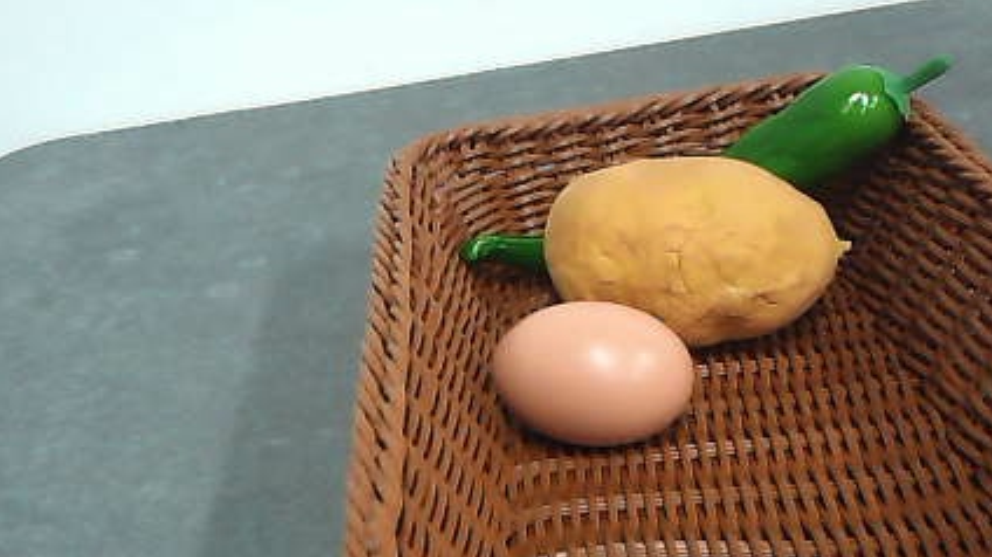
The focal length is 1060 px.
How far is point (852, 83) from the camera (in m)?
0.367
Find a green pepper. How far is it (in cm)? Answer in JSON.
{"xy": [848, 115], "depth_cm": 36.5}
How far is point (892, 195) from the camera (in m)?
0.373
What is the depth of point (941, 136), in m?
0.352
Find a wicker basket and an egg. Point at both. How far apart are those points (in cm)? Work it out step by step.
Wicker basket: pixel (887, 525), depth ~ 28.3 cm
Egg: pixel (593, 373), depth ~ 30.5 cm
Difference across the image ~ 8.5 cm
Depth difference = 30.5 - 28.3 = 2.2 cm
Total distance = sqrt(difference across the image**2 + depth difference**2) = sqrt(8.5**2 + 2.2**2) = 8.8 cm
